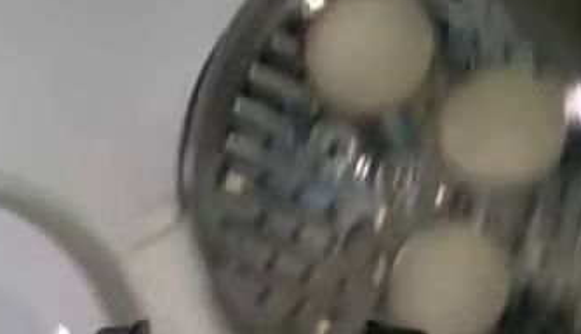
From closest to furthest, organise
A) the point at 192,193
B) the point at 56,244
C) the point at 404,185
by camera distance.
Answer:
the point at 192,193 → the point at 404,185 → the point at 56,244

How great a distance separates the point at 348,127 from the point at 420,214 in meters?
0.075

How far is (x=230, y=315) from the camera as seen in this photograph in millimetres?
353

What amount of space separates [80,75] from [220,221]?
20.8 cm

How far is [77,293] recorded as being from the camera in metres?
0.452

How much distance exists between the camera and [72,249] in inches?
18.30

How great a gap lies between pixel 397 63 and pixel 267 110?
0.272 feet

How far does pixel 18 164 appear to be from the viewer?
1.490 ft

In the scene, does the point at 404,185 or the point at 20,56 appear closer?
the point at 404,185

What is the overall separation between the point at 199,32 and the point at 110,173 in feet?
0.470

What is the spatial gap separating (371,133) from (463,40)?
8.8 cm

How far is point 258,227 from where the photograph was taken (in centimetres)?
36.1

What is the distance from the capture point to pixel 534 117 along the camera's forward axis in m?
0.355

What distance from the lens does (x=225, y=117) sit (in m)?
0.352

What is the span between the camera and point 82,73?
46.8 cm

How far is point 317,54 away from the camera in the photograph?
344mm

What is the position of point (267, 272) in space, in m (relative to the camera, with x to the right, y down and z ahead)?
(-0.016, 0.068, 0.363)

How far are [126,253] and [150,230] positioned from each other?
0.028m

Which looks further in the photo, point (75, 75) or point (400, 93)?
point (75, 75)

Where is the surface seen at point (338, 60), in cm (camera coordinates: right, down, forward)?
(2.6, -6.1, 33.7)

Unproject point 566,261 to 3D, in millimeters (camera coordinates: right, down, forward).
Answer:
(181, 63, 393)

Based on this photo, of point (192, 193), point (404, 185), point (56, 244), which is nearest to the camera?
point (192, 193)

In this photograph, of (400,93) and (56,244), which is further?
(56,244)
